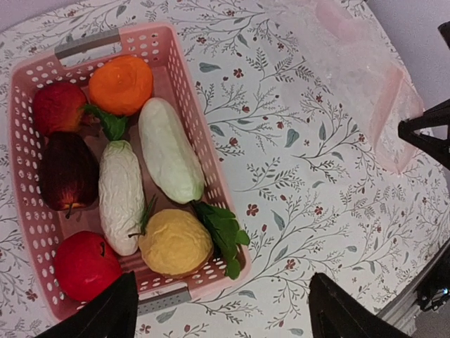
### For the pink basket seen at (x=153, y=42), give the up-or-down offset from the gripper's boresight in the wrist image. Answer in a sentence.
Offset is 111 millimetres up.

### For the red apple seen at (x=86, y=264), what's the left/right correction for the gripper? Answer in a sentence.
My estimate is 128 millimetres left.

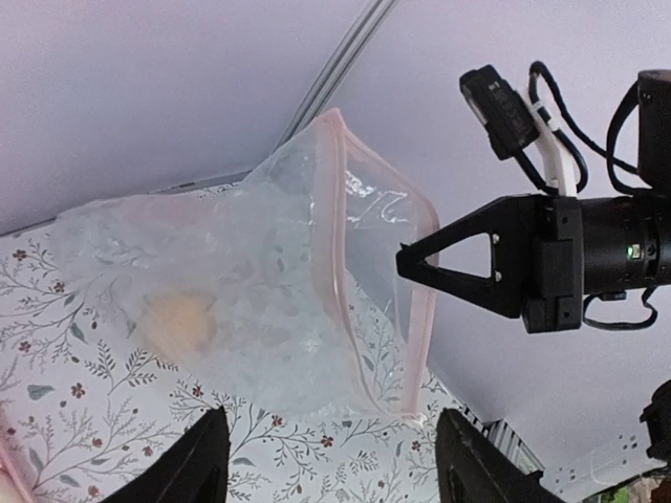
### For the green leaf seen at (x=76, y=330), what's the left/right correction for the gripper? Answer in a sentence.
My estimate is 299 millimetres left.

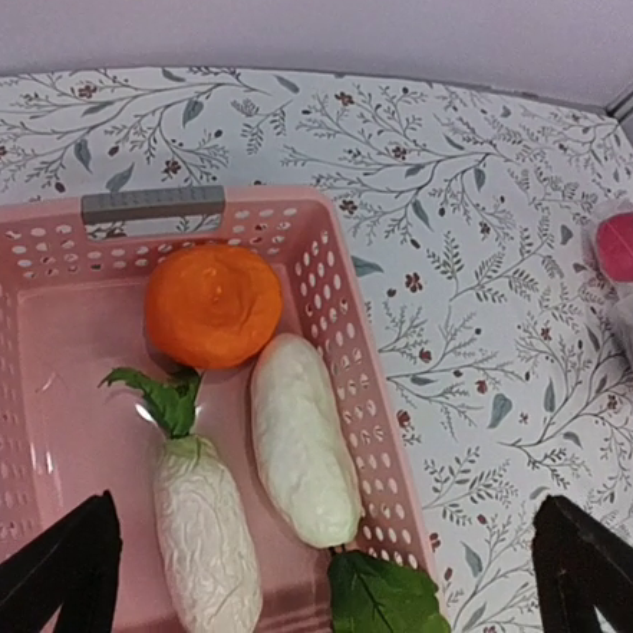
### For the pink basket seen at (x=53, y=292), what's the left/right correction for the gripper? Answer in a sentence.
My estimate is 179 millimetres left.

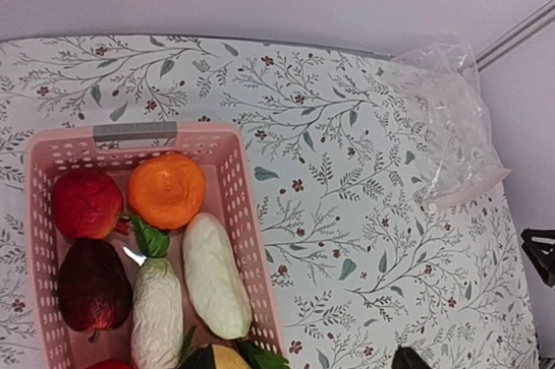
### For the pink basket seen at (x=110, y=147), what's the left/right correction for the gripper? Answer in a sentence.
My estimate is 183 millimetres left.

